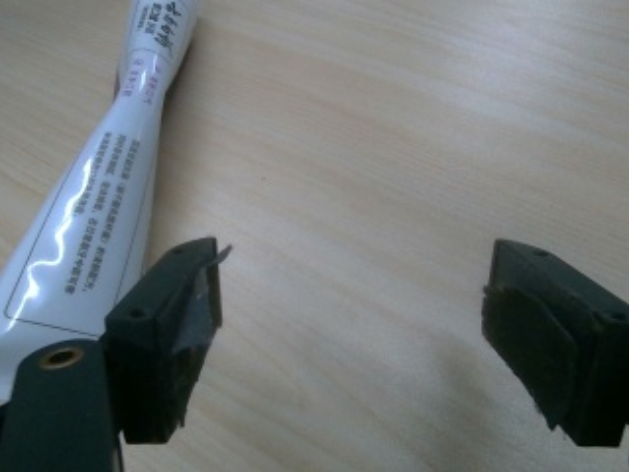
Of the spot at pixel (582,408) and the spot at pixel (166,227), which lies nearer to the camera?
Of the spot at pixel (166,227) and the spot at pixel (582,408), the one nearer the lens is the spot at pixel (582,408).
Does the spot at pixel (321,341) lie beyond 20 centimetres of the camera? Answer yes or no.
no
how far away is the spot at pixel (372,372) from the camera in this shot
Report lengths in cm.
Seen from the camera, the spot at pixel (372,372) lies at a depth of 12.5 centimetres.
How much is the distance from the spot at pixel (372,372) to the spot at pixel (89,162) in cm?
The spot at pixel (372,372) and the spot at pixel (89,162) sit about 10.7 centimetres from each other.
